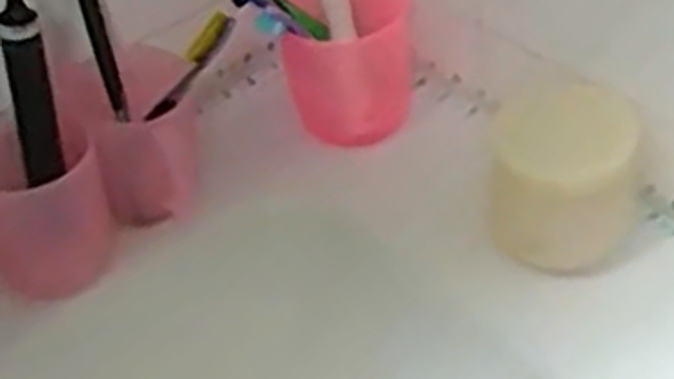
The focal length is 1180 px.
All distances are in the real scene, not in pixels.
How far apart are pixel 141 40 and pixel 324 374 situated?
0.280 m

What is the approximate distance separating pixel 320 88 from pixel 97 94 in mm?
157

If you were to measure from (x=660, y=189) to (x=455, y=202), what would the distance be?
6.13 inches

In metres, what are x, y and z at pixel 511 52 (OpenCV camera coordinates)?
(0.129, -0.101, 0.865)

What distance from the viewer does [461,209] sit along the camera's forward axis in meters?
0.871

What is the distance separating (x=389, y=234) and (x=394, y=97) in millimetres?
103

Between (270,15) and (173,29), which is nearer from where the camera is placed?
(270,15)

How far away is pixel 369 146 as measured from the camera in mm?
901

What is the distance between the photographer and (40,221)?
813 millimetres

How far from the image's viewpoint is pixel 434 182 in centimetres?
88.7

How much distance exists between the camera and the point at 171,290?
2.771ft

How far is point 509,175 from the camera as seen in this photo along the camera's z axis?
760 millimetres

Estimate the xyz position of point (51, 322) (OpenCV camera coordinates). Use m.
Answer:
(-0.189, 0.088, 0.804)

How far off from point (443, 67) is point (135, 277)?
285mm

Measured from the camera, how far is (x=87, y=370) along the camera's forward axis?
0.817 m

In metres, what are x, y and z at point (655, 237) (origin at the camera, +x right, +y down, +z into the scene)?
(0.218, 0.033, 0.792)

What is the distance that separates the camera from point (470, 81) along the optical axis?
908mm

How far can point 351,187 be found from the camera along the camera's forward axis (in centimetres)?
88.9

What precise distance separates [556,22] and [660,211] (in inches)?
5.89
